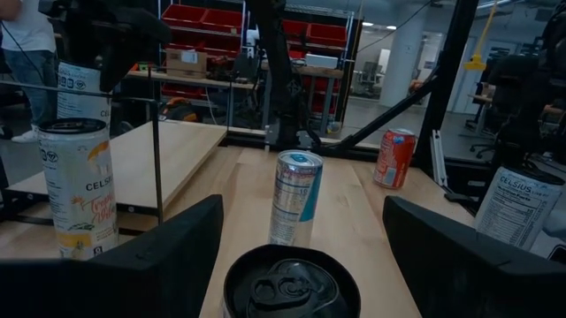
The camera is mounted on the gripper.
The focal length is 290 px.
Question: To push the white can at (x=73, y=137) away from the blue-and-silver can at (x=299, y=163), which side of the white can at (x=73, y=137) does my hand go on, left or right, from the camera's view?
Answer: right

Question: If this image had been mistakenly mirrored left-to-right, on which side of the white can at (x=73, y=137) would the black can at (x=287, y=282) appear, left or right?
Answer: left

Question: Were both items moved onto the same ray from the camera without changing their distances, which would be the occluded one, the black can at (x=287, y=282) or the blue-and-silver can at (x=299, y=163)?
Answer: the blue-and-silver can

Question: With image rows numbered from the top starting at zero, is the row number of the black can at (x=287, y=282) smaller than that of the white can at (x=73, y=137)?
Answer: no

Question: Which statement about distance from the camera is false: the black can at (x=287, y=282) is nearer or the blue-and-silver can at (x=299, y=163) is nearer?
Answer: the blue-and-silver can is nearer

